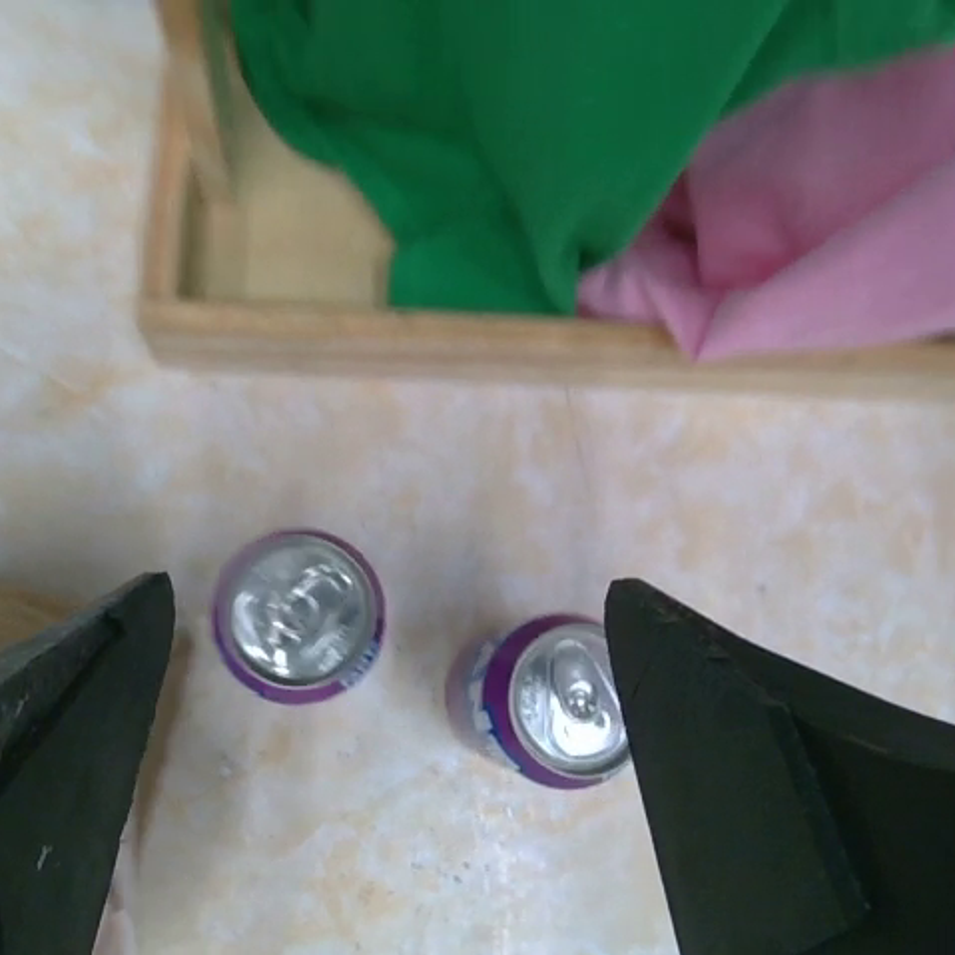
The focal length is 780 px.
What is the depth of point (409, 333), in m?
0.378
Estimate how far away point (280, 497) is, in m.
0.403
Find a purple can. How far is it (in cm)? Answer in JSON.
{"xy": [298, 609], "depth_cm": 28.0}
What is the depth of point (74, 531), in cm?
38.7
